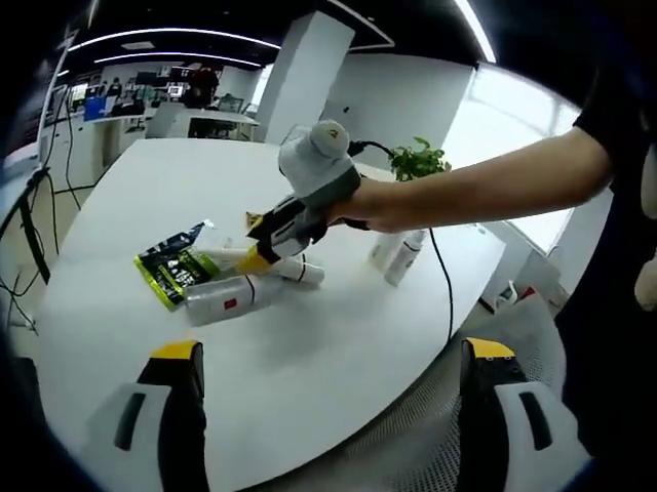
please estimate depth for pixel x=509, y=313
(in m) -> ~0.270 meters.
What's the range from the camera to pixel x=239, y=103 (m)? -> ~2.991 meters.
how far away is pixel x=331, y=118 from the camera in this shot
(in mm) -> ~3384 millimeters.
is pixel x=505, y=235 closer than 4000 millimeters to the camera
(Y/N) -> Y.
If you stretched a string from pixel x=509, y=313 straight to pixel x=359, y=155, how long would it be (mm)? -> ~3215 millimeters.
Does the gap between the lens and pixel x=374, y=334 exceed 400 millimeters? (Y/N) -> N.
